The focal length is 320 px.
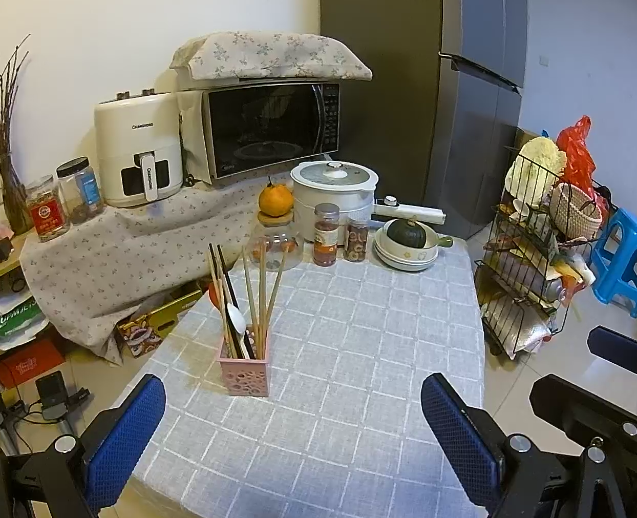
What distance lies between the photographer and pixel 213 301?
46.8cm

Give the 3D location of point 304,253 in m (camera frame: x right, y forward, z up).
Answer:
(-0.035, 0.831, 0.014)

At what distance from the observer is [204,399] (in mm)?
460

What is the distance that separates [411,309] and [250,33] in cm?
77.9

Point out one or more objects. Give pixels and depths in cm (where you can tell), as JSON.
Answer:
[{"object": "white plastic spoon", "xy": [236, 318], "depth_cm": 44.4}, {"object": "grey checked tablecloth", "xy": [346, 366], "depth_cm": 54.1}, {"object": "pink perforated utensil holder", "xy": [244, 372], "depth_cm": 43.9}, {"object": "microwave", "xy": [270, 130], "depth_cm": 82.8}, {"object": "white cooker", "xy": [334, 189], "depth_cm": 74.7}, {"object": "wire rack", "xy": [531, 263]}]

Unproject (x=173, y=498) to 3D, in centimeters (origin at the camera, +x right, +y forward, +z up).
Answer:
(-19.9, 31.1, -33.1)

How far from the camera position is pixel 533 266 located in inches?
27.51

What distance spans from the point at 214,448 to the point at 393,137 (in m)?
1.068

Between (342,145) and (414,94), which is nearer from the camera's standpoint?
(414,94)

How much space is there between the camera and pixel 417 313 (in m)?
0.662

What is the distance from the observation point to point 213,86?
666 millimetres

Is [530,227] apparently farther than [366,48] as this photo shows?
No

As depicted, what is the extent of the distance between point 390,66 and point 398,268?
0.712 meters

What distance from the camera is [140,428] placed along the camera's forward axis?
79mm

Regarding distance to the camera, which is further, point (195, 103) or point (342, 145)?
point (342, 145)

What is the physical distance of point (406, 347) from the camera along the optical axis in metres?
0.581

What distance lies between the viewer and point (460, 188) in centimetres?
109.5

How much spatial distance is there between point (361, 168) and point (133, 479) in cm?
91.5
